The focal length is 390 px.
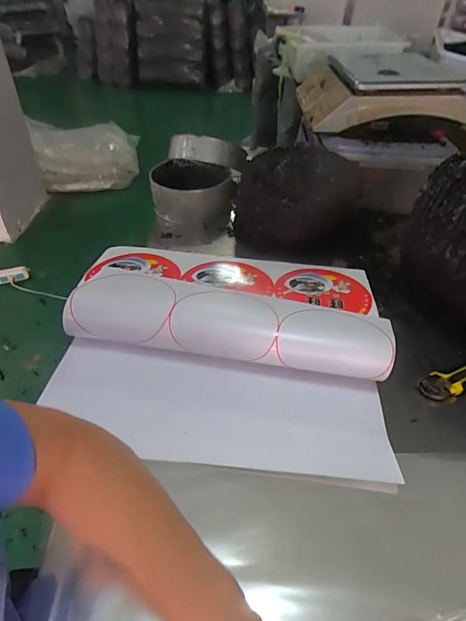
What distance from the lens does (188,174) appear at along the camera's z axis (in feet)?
3.175

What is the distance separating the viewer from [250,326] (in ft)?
1.763

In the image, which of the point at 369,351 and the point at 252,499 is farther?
the point at 369,351

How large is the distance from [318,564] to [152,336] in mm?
339

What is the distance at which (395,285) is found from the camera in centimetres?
67.8

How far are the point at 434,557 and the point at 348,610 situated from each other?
0.316 ft

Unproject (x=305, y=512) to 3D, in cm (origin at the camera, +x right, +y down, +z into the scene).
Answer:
(7.5, 20.9, 40.3)

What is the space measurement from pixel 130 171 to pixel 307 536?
248.0 centimetres

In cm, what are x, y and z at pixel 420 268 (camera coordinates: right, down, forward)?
(30.9, -7.0, 64.1)

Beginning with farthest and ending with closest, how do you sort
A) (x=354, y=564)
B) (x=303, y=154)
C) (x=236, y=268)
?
(x=303, y=154), (x=236, y=268), (x=354, y=564)

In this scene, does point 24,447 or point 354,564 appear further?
point 354,564

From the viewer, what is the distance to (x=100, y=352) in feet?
1.889

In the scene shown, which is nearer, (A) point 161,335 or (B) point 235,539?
(B) point 235,539

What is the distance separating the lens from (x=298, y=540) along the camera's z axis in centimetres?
38.6

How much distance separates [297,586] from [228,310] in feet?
1.093

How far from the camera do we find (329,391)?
524 millimetres

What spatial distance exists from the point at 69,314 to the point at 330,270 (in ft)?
1.371

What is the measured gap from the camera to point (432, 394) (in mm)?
529

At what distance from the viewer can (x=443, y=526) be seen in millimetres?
386

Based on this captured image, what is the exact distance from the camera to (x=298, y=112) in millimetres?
1324

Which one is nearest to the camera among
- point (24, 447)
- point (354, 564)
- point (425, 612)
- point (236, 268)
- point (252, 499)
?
point (24, 447)

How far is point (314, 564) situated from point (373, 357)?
0.248 meters

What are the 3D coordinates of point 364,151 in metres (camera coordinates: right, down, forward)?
(0.277, -0.335, 0.819)
